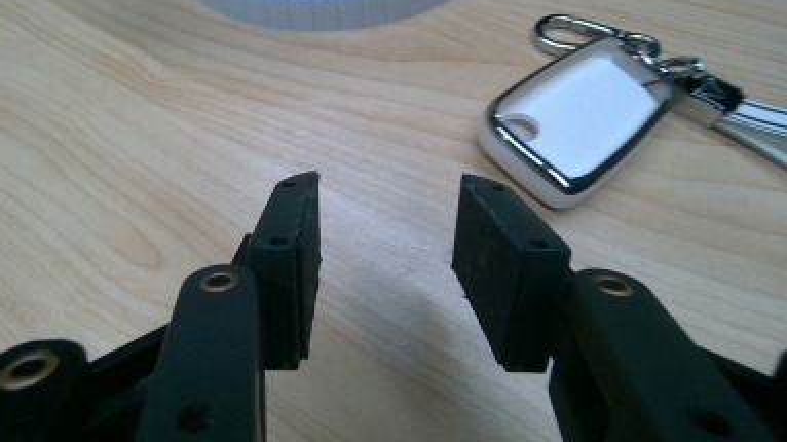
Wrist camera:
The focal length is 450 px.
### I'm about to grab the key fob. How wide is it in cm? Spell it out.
four centimetres

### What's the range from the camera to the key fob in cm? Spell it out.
fourteen centimetres

